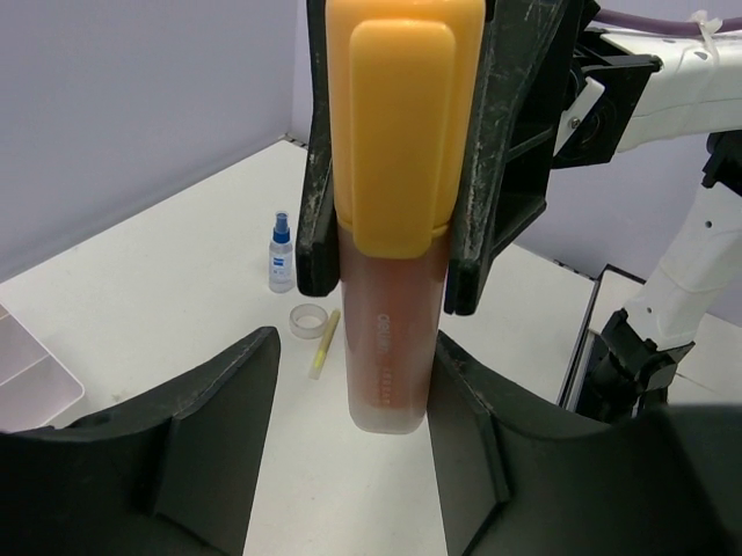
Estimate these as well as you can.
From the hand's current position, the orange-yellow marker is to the right.
